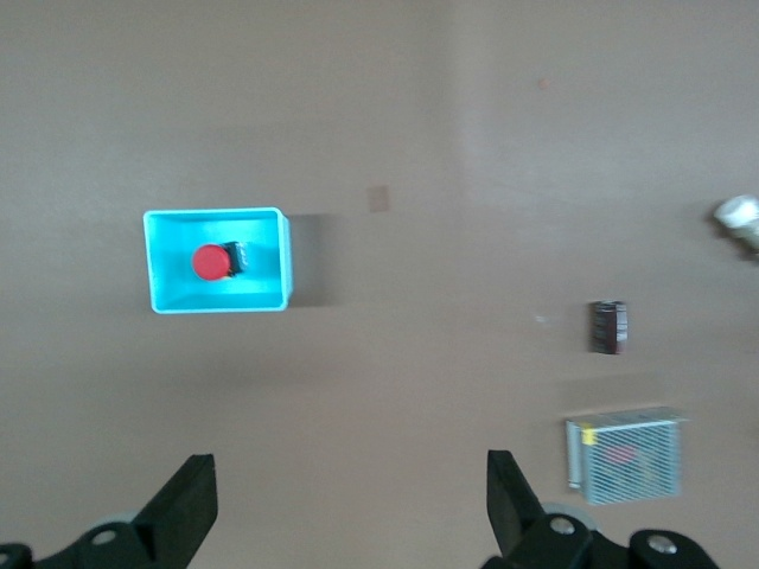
How much farther forward along the gripper's pointing direction is the red button near 211,263 than the fingertips? Answer in cm. Reply in plain English.
Answer: 31.9 centimeters or so.
Must the end effector translate rightward to align with the red button near 211,263?
Answer: No.
What's the image-vertical offset of the red button near 211,263 from the gripper's line in the wrist camera? Answer in cm. Reply in plain English.
Answer: 6.1 centimeters up in the wrist view.
